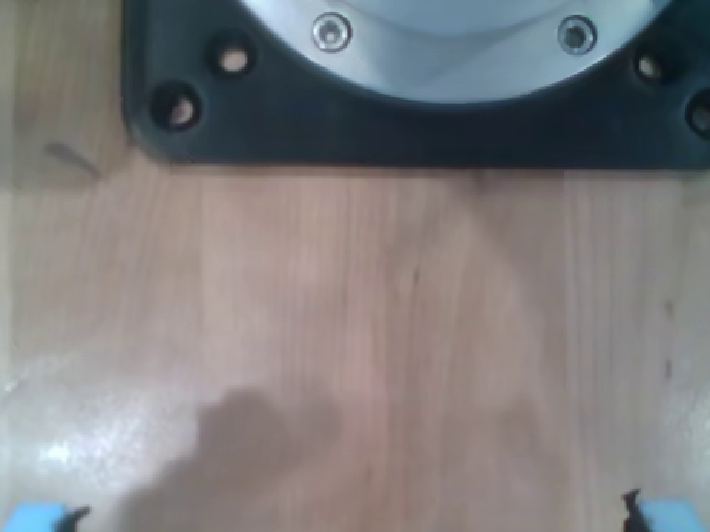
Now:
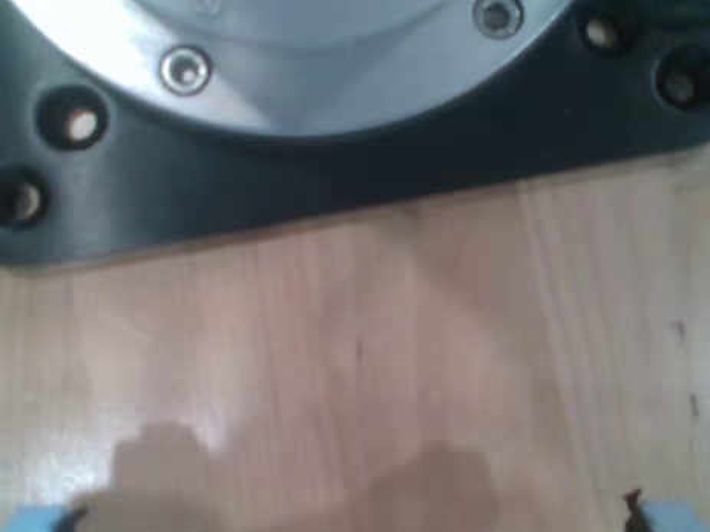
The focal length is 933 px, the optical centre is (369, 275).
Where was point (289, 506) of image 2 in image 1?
[339, 388]
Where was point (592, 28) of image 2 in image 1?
[644, 62]
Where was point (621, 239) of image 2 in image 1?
[636, 231]
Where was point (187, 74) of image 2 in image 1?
[330, 36]
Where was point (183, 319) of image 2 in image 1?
[284, 227]
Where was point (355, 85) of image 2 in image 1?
[462, 66]
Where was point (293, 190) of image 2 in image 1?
[390, 143]
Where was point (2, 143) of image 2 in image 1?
[172, 62]
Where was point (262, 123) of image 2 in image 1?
[381, 84]
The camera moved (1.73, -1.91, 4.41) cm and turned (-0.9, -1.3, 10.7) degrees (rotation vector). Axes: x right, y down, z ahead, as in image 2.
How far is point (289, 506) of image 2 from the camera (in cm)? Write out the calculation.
Match in image 1: (339, 388)
Lens distortion: small
Corrected for the turn = (339, 388) rotated by (0.9, 1.3, -10.7) degrees = (380, 375)
Parallax in y = 375 - 506 = -131 px
Pixels from centre = 375 - 275 = 100 px
Depth = (focal length × move down - pixels from centre × move ahead) / parallax = (933 × (-1.91) - 100 × 4.41) / (-131) = (-1782.03 - 441) / (-131) = -2223.03 / (-131) = 17.0 cm
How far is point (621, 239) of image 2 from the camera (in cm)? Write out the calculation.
Match in image 1: (636, 231)
Lens distortion: small
Corrected for the turn = (636, 231) rotated by (0.9, 1.3, -10.7) degrees = (645, 165)
Parallax in y = 165 - 239 = -74 px
Pixels from centre = 165 - 275 = -110 px
Depth = (focal length × move down - pixels from centre × move ahead) / parallax = (933 × (-1.91) - (-110) × 4.41) / (-74) = (-1782.03 - (-485.1)) / (-74) = -1296.93 / (-74) = 17.5 cm
